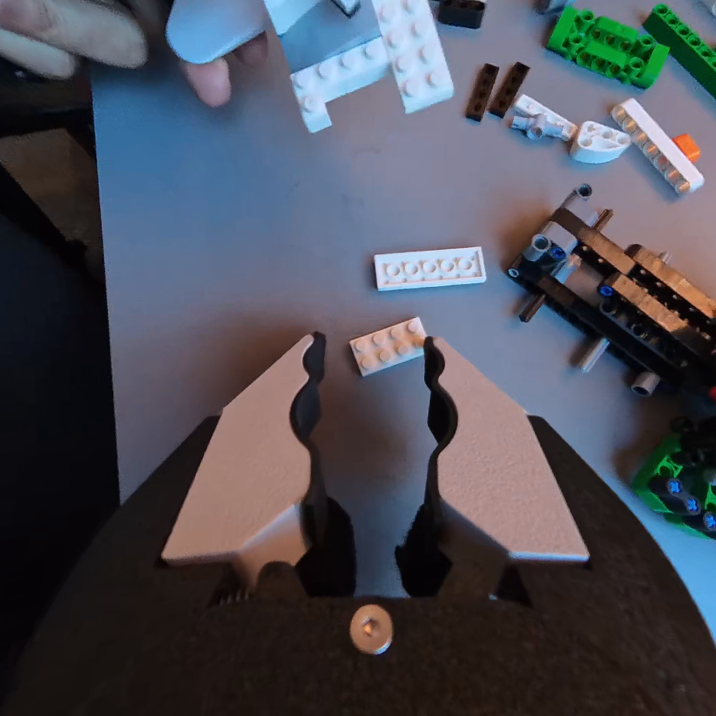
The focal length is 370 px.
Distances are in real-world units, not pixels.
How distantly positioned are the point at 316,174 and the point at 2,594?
21.9 centimetres

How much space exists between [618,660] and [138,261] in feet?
0.663

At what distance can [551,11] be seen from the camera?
19.9 centimetres

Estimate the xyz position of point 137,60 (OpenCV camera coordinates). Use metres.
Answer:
(-0.093, -0.126, 0.169)

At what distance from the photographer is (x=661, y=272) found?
14.0cm

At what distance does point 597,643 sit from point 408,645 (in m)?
0.027

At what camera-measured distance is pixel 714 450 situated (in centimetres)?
12.3

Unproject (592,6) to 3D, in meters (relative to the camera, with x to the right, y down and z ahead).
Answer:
(0.127, -0.189, 0.200)

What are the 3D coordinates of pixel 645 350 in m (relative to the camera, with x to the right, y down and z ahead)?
(0.123, -0.003, 0.148)

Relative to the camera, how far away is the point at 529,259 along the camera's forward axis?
0.149 m

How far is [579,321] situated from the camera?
15.6 cm

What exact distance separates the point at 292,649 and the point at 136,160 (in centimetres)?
21.3

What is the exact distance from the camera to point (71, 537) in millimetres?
168

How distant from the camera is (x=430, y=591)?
135 mm

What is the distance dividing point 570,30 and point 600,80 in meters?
0.030

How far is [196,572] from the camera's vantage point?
0.197ft

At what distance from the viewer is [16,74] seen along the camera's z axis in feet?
0.545

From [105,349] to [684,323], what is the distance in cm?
26.4
